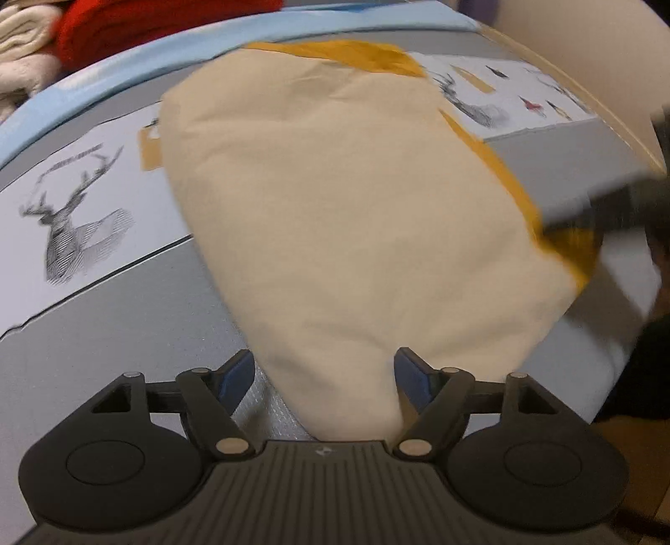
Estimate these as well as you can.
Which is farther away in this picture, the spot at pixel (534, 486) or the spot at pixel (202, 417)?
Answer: spot at pixel (202, 417)
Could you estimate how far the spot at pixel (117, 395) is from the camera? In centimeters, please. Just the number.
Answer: 7.6
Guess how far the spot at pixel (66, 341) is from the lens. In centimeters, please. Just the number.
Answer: 19.1
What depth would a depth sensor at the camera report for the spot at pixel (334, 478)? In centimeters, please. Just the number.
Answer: 5.2
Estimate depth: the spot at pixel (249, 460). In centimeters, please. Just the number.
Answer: 5.6
